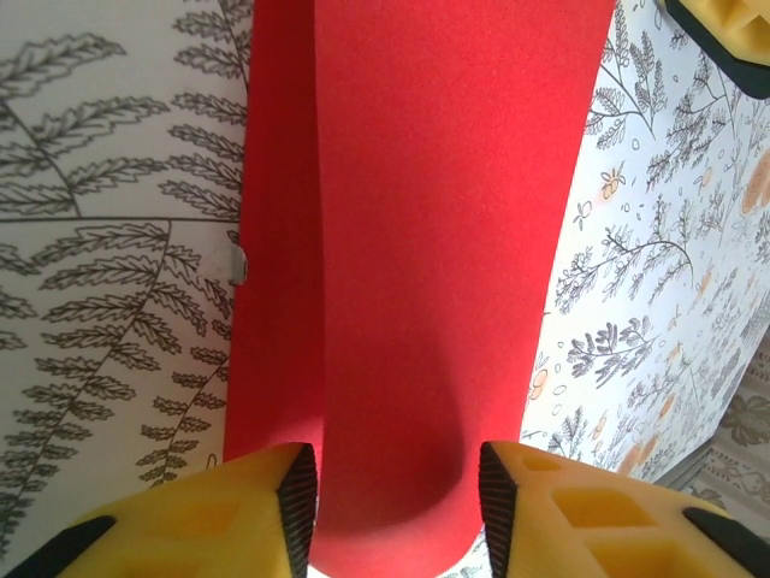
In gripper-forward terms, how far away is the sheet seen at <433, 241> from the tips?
The sheet seen at <433, 241> is 2 cm ahead.
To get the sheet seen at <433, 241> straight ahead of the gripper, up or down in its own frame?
The gripper should go up.
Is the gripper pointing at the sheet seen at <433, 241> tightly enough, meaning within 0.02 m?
no
